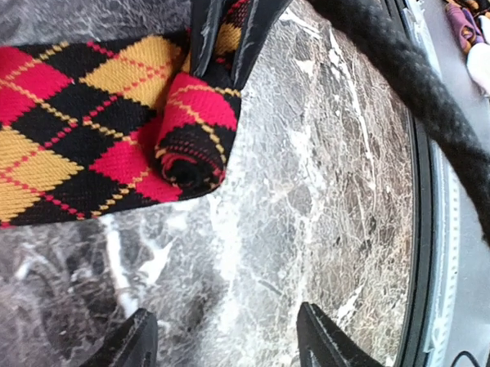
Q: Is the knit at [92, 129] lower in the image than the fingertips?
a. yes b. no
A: b
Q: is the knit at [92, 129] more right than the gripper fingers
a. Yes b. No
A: b
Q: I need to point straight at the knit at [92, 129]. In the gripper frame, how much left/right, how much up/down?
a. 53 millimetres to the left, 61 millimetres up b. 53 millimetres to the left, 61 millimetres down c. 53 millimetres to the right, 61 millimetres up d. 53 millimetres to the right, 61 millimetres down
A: a
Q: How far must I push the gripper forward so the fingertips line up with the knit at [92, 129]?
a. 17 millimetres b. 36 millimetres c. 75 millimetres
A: b
